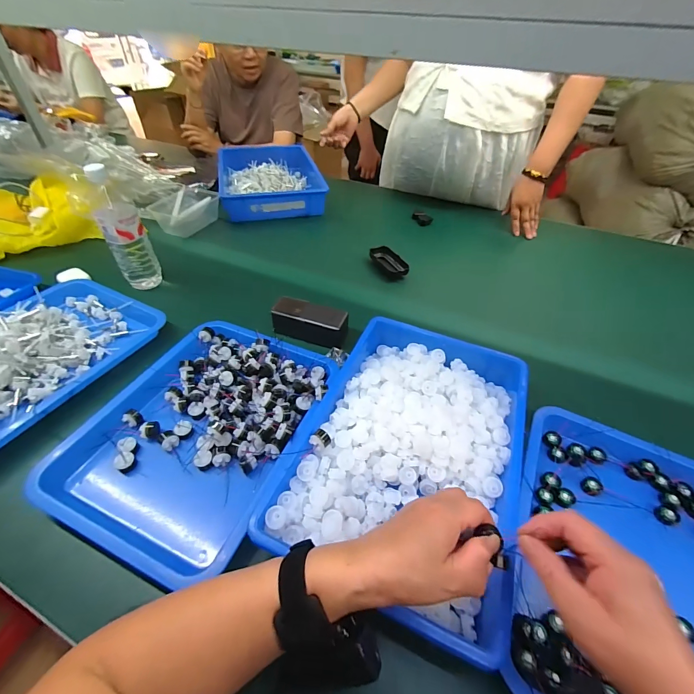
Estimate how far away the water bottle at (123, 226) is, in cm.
63.6
